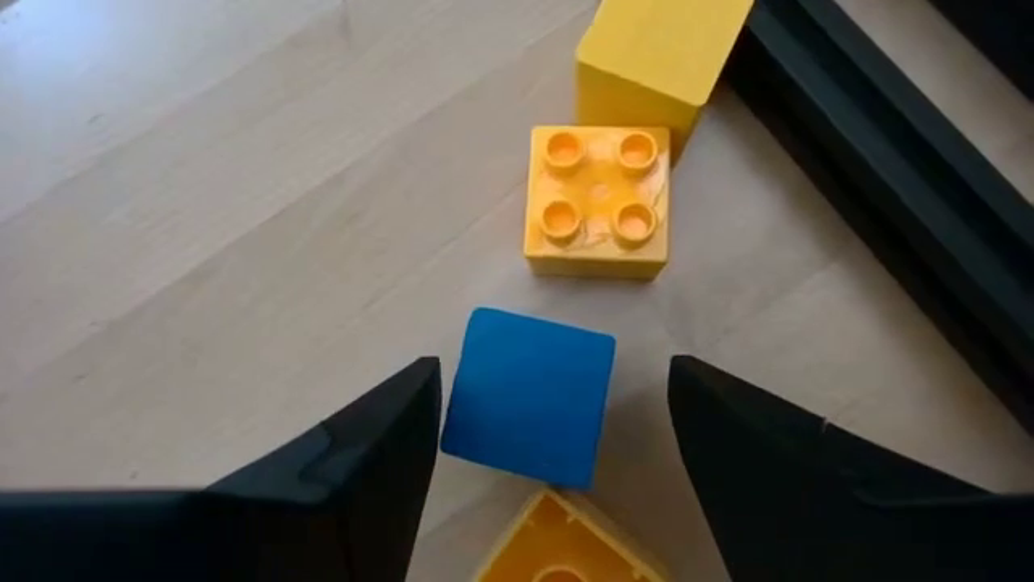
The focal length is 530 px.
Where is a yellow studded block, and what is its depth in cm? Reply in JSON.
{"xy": [598, 175], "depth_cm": 12.1}
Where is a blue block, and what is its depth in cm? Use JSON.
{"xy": [537, 362], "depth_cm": 10.5}
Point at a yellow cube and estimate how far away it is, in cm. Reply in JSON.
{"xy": [558, 547], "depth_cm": 10.7}
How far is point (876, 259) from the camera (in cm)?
13.0
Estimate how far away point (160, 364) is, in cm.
14.8
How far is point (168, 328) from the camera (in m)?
0.149
